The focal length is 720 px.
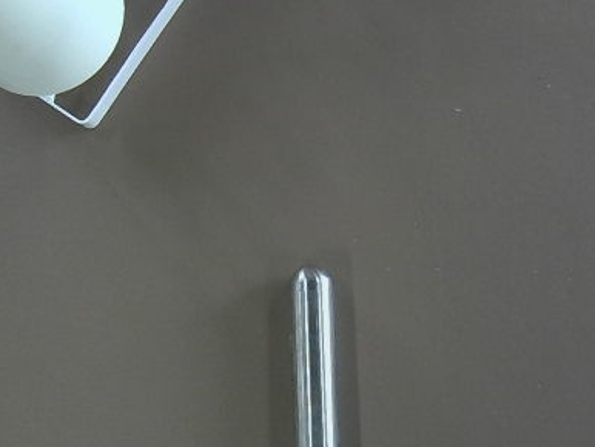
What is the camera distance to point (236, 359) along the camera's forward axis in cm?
39.3

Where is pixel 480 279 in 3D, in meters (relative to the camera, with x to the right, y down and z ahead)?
(0.100, 0.031, 0.389)

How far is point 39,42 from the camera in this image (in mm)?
288

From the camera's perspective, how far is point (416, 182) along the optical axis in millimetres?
394

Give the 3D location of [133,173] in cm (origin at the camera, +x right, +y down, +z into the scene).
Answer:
(-9.1, -2.8, 40.3)

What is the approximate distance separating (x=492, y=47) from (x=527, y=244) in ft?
0.36

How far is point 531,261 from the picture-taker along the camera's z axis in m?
0.39

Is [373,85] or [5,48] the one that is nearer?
[5,48]

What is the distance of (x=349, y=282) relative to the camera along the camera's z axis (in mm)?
393

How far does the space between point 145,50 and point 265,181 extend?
0.326ft

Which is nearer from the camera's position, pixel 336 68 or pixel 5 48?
pixel 5 48

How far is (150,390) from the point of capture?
1.293ft

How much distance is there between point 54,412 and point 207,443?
8.6cm

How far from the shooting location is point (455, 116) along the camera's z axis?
15.58 inches

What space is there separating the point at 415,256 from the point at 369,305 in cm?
3.7

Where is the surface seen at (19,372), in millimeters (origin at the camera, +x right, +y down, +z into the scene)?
(-154, 82, 398)

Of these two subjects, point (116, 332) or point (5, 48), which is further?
point (116, 332)

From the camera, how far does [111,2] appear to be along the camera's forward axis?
31.3 cm

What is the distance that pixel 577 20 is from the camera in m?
0.40

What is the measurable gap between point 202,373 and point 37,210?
0.425 ft

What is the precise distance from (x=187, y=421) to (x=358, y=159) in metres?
0.17
